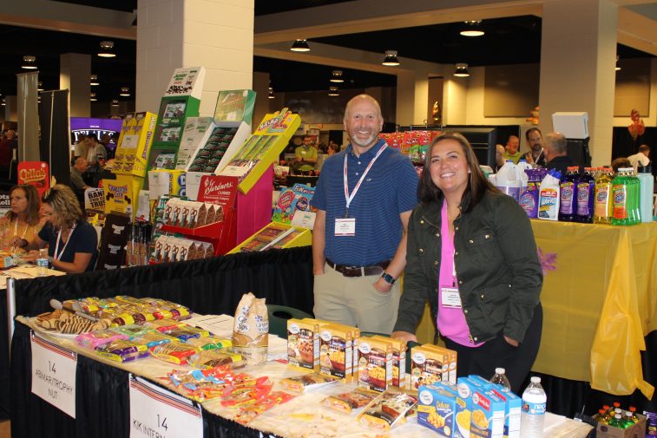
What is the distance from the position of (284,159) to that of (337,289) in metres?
11.9

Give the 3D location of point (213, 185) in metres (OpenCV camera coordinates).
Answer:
(-0.74, -0.22, 4.58)

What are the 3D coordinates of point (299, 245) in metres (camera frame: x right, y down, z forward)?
(-0.19, 0.17, 4.63)

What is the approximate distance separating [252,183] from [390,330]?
146 cm

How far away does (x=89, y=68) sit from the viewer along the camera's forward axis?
17067 millimetres

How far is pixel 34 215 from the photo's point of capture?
5.23m

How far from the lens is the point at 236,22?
5.68 metres

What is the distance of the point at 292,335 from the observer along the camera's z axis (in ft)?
7.89

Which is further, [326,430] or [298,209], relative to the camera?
[298,209]

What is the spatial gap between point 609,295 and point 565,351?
412 millimetres

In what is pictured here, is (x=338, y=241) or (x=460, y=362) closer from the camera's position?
(x=460, y=362)

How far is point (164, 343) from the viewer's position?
8.49 ft

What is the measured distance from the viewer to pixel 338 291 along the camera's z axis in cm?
349

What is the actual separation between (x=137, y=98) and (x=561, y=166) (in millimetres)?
3459

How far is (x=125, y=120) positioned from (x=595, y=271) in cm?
370

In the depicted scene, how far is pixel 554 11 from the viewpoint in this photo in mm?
8857

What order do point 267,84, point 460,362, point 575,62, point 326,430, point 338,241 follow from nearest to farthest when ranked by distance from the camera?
point 326,430 → point 460,362 → point 338,241 → point 575,62 → point 267,84

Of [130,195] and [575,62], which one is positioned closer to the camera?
[130,195]

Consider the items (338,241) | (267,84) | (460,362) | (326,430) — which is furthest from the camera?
(267,84)

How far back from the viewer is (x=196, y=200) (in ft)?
15.5

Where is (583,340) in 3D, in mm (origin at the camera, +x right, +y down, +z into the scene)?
(1304, 621, 3667)

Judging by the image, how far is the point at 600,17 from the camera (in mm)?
8465

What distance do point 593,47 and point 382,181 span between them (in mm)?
6218
